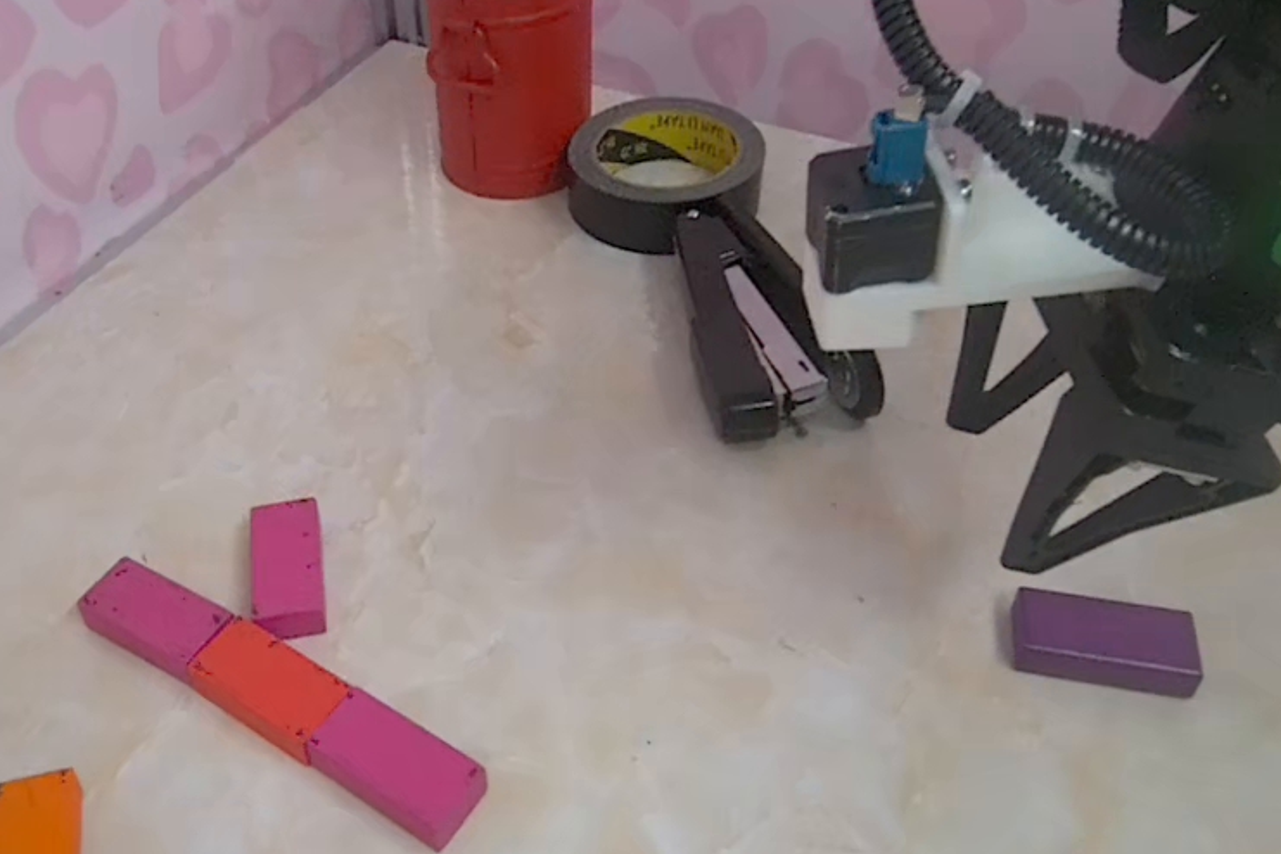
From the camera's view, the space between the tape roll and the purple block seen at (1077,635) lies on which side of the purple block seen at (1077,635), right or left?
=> left
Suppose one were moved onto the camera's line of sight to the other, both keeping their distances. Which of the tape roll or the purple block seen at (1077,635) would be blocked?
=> the tape roll
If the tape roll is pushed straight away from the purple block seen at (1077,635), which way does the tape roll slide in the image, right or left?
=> left
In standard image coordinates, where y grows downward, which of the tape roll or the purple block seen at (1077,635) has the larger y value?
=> the purple block
